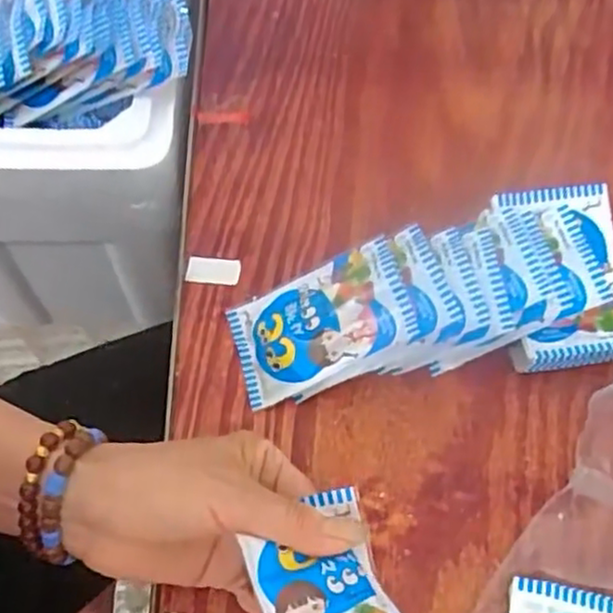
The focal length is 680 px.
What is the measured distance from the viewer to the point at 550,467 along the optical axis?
373 millimetres

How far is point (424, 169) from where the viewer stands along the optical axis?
1.534 ft

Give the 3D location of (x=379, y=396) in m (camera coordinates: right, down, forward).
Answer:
(0.042, 0.054, 0.388)

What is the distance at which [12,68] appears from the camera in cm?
43.1

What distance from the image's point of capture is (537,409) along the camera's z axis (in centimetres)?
38.8

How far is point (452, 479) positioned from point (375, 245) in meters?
0.135

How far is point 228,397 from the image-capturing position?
390mm

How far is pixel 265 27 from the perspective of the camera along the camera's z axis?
1.691 ft

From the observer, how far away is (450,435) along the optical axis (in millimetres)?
376

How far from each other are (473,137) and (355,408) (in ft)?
0.687

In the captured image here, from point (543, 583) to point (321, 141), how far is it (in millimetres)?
309

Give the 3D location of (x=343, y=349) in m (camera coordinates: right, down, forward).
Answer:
(0.020, 0.026, 0.374)

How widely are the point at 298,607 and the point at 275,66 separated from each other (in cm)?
37.6

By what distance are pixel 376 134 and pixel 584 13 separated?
0.629ft

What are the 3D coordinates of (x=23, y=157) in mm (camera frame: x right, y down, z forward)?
(-179, -91, 444)

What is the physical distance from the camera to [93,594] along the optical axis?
0.500 metres

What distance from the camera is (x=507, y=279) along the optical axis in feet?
1.245
